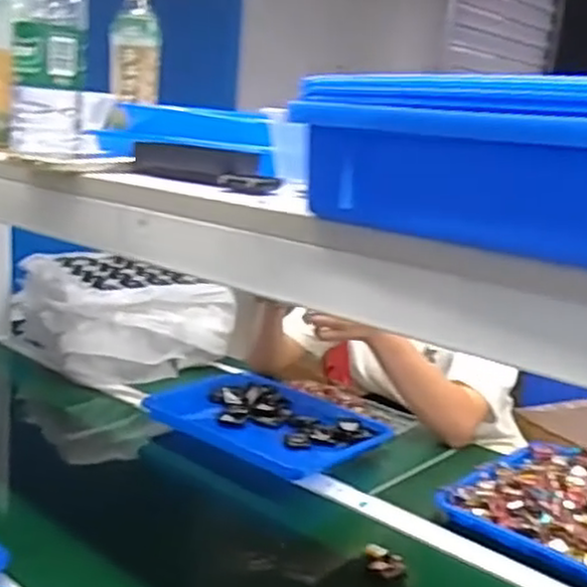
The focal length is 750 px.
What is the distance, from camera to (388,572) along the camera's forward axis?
0.79 m

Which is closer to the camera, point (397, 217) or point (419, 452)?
point (397, 217)

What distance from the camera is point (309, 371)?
1.36 m

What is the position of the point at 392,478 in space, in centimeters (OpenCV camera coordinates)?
(13.7, 25.5, 102.8)

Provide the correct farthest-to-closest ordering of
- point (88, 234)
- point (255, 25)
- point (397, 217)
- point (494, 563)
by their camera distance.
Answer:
point (255, 25) → point (494, 563) → point (88, 234) → point (397, 217)

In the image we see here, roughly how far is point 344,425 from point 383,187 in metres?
0.71

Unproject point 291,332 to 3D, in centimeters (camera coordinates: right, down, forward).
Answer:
(-0.4, 7.0, 133.4)

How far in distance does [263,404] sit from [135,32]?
0.56 m

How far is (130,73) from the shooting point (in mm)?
953

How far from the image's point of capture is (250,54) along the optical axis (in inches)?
96.11

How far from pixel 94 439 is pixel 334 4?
193.5 centimetres

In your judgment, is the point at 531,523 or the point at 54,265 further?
the point at 54,265

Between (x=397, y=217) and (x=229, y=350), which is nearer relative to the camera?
(x=397, y=217)

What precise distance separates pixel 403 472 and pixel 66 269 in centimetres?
69.1

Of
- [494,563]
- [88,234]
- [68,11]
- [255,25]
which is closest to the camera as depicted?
[88,234]

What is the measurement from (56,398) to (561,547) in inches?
36.88

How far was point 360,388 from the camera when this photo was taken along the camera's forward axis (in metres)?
1.38

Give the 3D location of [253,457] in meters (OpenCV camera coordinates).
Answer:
(-0.054, 0.221, 0.993)

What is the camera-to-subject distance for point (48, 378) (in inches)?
54.82

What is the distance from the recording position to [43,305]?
1303 mm

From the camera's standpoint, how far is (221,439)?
1049mm

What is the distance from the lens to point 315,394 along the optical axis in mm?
1209

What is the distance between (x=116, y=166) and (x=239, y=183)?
124 mm
